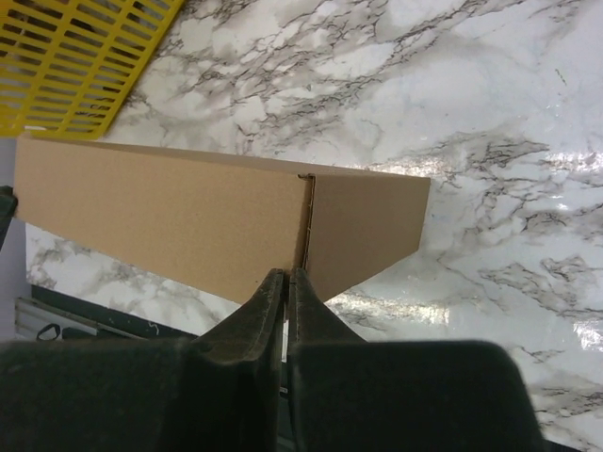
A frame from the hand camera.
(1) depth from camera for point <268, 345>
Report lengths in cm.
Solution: From the lens, point <268, 345> is about 7.7 cm away.
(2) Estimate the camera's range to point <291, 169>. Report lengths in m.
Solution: Relative to the camera, point <291, 169> sits at a depth of 0.166 m.
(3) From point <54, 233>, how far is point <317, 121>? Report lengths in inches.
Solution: The Euclidean distance from point <54, 233> to point <317, 121> measures 9.2 in.
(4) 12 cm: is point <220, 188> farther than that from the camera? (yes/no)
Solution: Yes.
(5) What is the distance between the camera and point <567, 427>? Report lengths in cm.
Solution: The estimated depth of point <567, 427> from the camera is 25.4 cm.
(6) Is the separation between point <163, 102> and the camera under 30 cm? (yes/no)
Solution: No.
